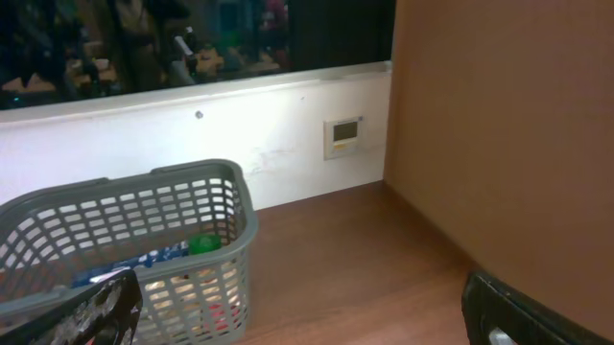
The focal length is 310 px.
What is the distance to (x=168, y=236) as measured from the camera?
28.15 inches

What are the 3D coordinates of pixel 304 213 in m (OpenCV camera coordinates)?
(0.001, 0.127, 0.950)

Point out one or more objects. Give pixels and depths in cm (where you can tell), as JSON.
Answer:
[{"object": "white wall", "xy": [240, 125], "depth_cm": 82.5}, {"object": "brown panel", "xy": [508, 134], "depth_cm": 62.6}, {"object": "green lid", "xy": [202, 244]}, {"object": "basket", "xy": [125, 240], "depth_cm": 68.2}]

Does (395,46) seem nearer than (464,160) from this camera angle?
No

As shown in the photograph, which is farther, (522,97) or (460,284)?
(522,97)

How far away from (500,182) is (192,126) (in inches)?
28.61

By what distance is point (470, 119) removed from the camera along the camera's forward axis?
27.84 inches

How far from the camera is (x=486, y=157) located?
68.5 cm

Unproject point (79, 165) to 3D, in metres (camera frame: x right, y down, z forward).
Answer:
(-0.537, -0.015, 0.736)

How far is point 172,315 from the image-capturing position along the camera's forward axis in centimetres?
48.6

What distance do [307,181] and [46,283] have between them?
668 millimetres

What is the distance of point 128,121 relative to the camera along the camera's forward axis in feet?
2.38

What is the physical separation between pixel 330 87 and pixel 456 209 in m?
0.46

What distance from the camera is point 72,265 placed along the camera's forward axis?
652 mm

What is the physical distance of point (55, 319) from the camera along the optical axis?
0.06m

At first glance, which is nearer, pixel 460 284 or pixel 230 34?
pixel 460 284

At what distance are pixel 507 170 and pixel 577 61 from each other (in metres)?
0.23

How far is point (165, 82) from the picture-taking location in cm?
76.3
